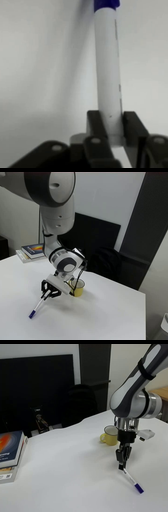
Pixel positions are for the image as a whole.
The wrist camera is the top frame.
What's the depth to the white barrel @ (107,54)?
about 0.178 meters
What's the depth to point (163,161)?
about 0.105 meters
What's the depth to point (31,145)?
about 0.186 meters
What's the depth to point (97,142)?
about 0.126 meters
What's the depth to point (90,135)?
about 0.143 meters
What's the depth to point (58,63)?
about 0.196 meters
